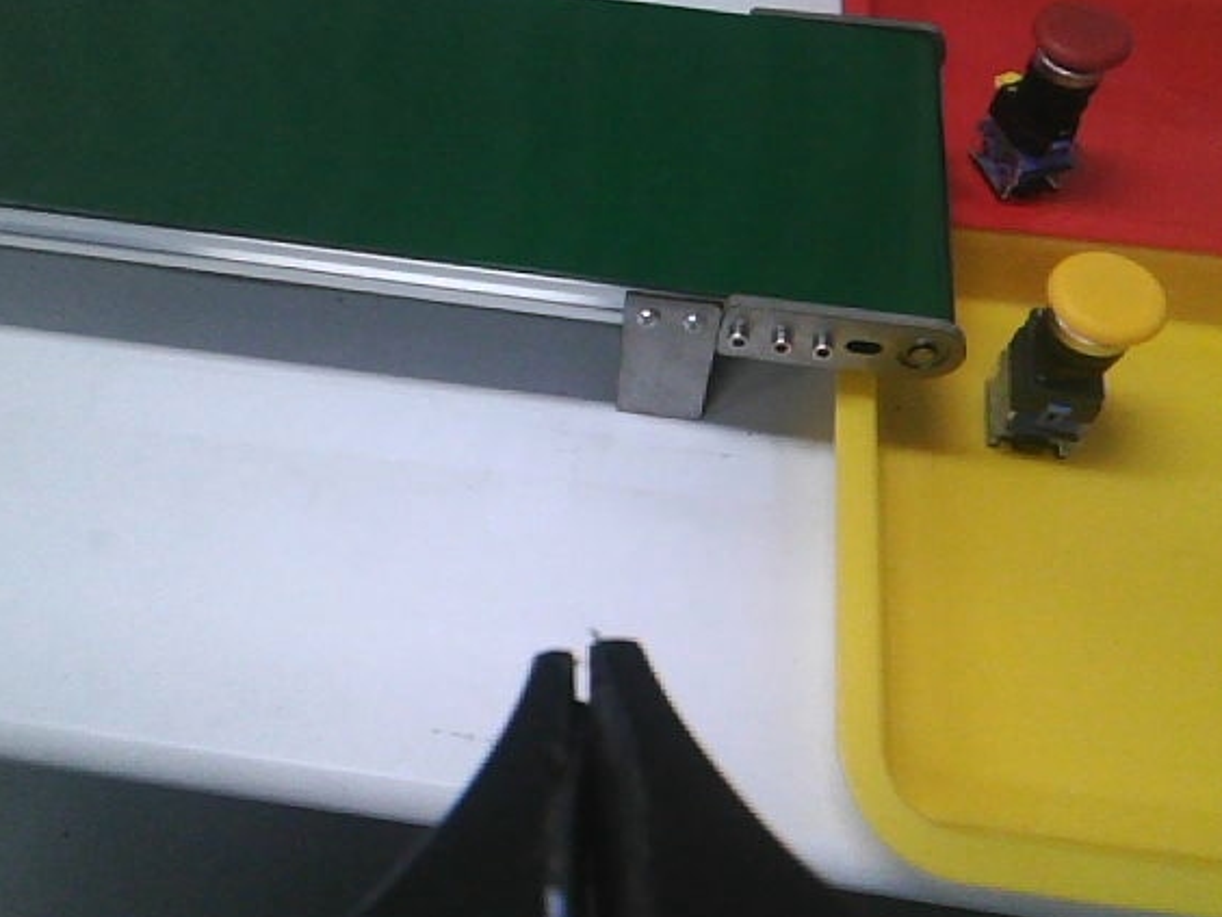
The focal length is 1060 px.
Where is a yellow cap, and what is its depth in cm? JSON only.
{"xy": [1108, 300], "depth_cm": 34.6}
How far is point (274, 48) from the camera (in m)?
0.41
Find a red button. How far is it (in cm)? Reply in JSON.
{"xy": [1084, 40], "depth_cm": 41.7}
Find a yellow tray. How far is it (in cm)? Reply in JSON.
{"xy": [1058, 625], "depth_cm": 36.5}
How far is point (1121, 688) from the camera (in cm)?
35.3
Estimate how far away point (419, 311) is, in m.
0.44
